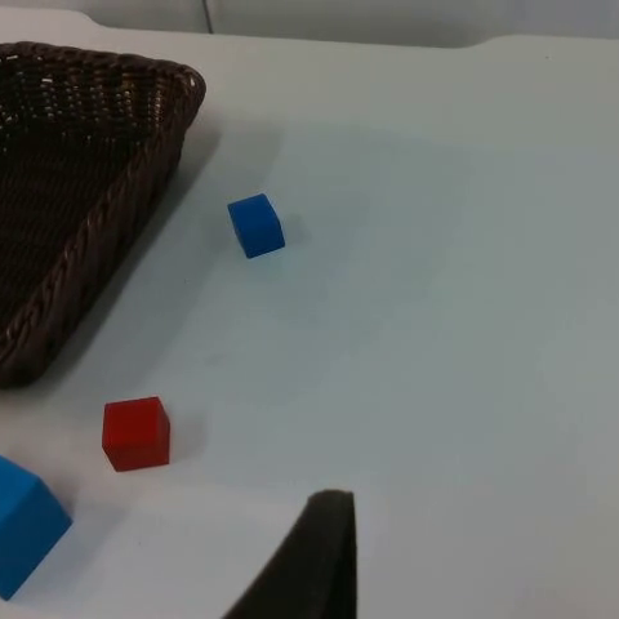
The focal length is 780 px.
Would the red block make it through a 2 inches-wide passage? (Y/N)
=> Y
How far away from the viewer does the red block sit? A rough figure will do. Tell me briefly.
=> The distance from the camera to the red block is 17 inches.
